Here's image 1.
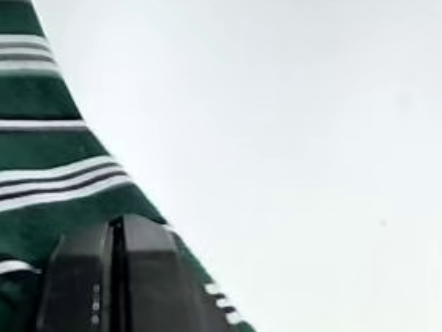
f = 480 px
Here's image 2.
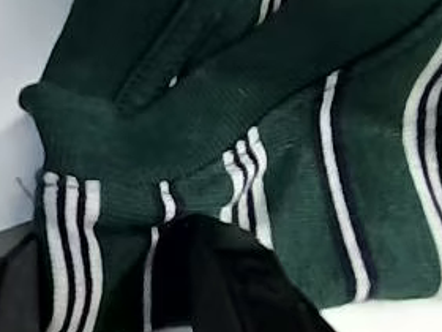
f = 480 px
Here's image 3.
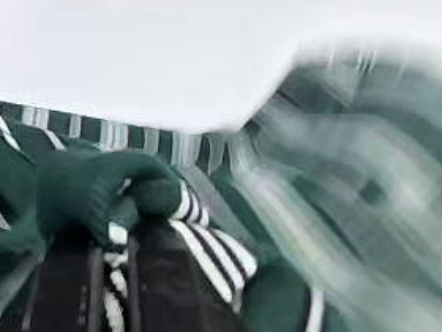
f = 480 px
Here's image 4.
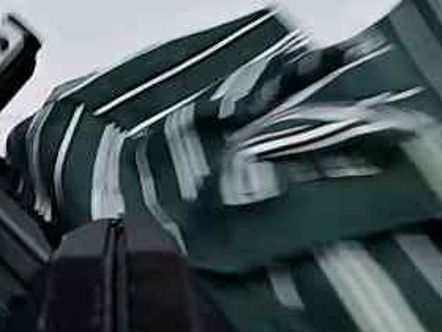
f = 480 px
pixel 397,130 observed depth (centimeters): 17.4
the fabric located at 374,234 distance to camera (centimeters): 15.2
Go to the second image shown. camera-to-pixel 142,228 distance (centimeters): 9.5
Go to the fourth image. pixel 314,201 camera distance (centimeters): 16.0
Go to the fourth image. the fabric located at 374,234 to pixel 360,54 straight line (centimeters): 8.8
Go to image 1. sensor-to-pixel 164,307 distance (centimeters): 6.3
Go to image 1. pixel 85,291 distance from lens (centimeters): 6.5
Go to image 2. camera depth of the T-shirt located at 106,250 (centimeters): 9.1
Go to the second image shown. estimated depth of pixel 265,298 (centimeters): 6.9
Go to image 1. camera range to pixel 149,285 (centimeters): 6.6
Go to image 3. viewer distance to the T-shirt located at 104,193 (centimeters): 8.7
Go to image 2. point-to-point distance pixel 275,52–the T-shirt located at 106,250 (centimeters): 5.7
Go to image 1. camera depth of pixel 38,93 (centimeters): 11.8
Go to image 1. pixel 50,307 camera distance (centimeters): 6.2
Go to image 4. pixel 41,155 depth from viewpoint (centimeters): 20.1
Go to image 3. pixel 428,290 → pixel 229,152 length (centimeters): 12.6
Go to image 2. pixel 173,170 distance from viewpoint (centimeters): 10.3
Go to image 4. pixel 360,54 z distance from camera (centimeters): 21.0
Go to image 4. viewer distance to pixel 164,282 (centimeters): 7.1
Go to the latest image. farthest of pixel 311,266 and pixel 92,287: pixel 311,266
